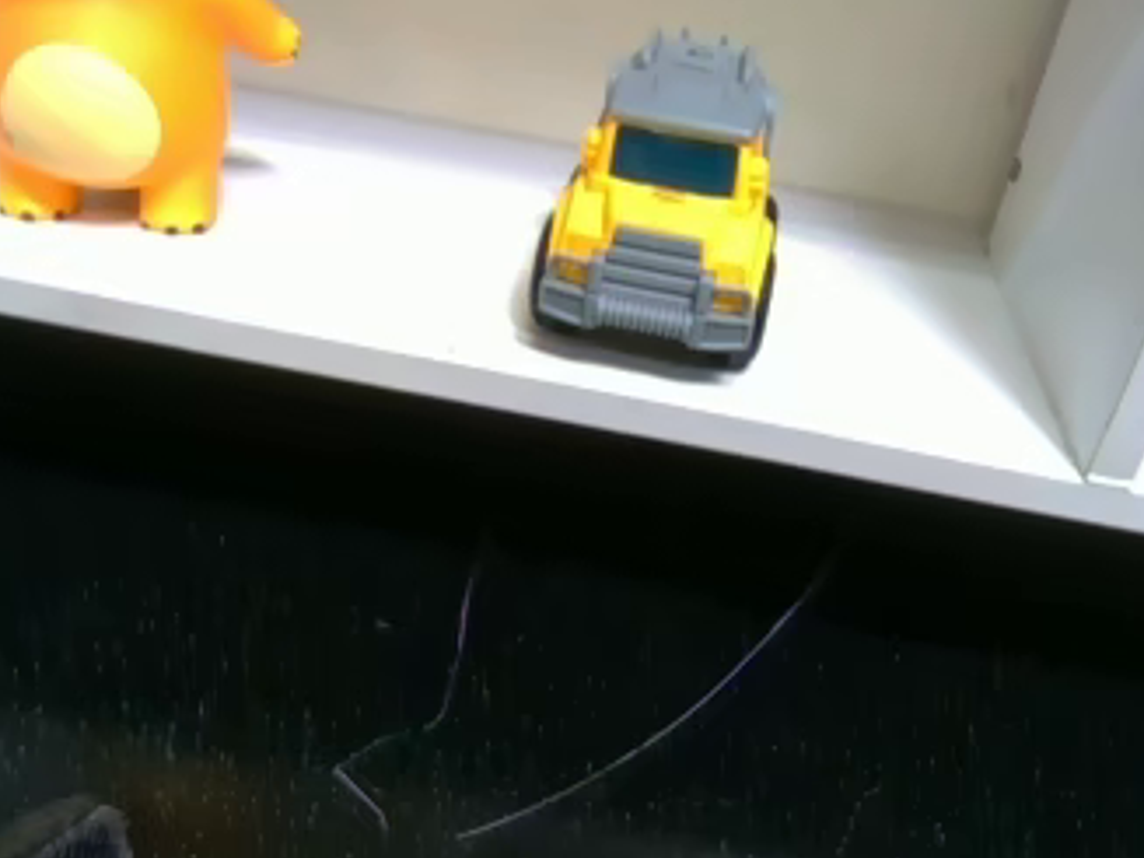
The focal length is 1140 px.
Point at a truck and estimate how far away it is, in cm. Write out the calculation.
Position in the image: (666, 204)
Edges: (576, 170), (774, 218)
Apparent size = sqrt((774 - 576)**2 + (218 - 170)**2) = 204 px
Real size ~ 5.2 cm
Distance from the camera = focal length * real size / apparent size = 1140 * 5.2 / 204 = 29.1 cm
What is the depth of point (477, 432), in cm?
44.4
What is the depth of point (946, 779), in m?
0.33
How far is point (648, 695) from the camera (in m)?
0.34
